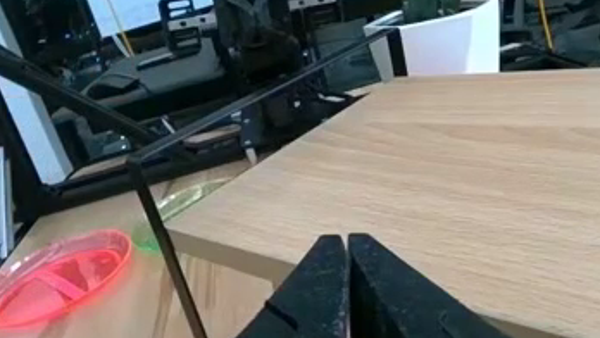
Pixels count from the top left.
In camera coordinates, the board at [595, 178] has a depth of 7.4 in.
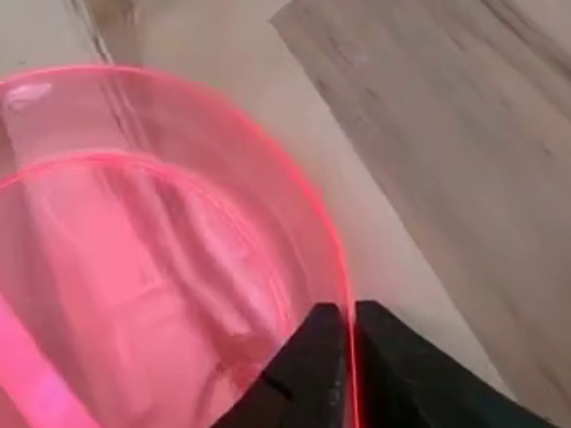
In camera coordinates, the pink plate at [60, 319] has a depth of 5.8 in.
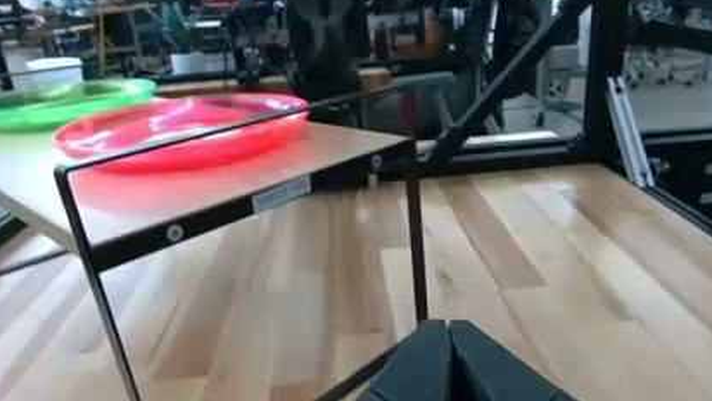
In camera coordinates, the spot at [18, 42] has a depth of 185.6 in.
